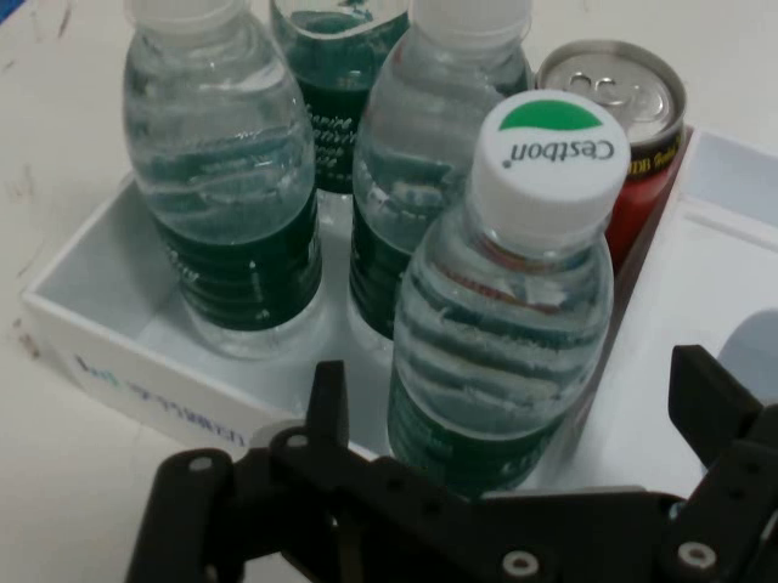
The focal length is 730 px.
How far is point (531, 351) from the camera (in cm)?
19.4
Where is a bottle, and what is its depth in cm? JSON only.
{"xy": [506, 298], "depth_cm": 18.6}
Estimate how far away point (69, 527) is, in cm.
29.5
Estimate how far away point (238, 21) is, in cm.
20.2
